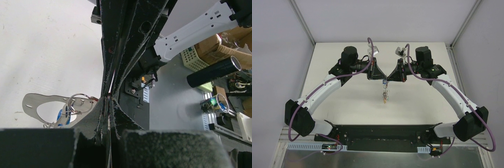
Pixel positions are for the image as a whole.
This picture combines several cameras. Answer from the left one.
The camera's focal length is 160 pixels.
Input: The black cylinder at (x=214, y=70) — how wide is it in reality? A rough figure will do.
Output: 7 centimeters
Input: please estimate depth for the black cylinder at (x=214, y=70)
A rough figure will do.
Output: 70 centimeters
